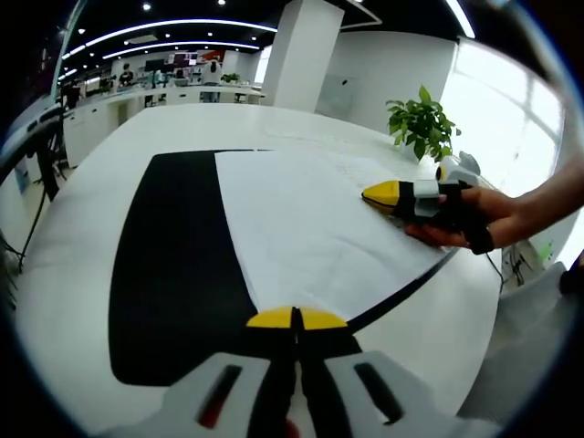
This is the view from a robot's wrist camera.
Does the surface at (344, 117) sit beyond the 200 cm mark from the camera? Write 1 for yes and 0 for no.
1
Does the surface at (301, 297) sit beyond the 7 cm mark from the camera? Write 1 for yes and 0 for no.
1
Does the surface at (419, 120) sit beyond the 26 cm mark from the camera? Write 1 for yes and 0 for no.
1
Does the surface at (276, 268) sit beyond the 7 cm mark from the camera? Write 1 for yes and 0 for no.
1
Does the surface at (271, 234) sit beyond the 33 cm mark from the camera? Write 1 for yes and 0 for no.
0
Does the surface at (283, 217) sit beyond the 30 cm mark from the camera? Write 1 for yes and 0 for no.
0
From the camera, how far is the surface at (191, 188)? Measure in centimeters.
20.5 cm
